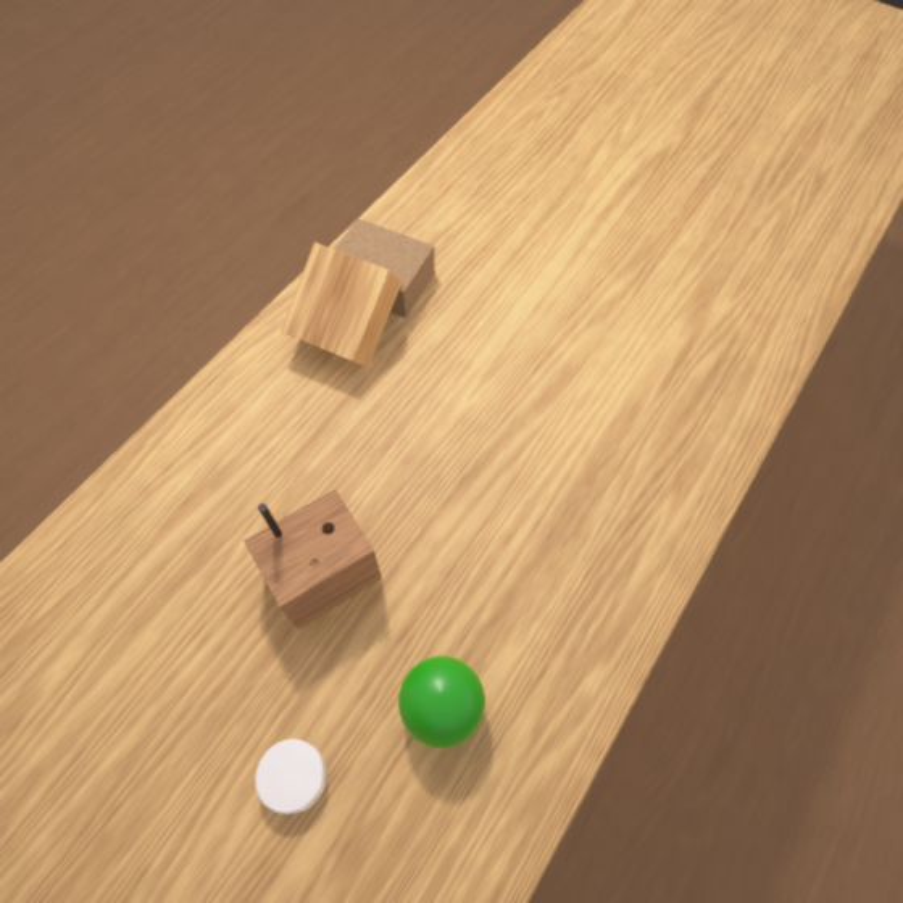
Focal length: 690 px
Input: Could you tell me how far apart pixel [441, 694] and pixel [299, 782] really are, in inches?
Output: Around 5.4in.
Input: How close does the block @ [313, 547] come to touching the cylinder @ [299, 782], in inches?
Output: Around 3.7in.
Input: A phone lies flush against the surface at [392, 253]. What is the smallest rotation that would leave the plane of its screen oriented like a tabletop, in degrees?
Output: Around 0°.
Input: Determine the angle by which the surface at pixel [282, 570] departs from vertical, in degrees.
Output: Around 90°.
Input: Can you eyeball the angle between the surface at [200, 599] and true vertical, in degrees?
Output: Around 90°.
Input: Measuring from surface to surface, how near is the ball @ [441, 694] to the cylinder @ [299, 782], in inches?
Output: Around 2.8in.
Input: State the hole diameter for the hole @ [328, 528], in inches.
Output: Around 0.5in.
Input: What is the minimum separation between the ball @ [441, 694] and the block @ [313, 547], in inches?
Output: Around 3.6in.
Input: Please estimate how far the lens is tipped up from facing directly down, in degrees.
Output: Around 28°.
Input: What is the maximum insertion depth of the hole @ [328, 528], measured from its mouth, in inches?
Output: Around 0.7in.
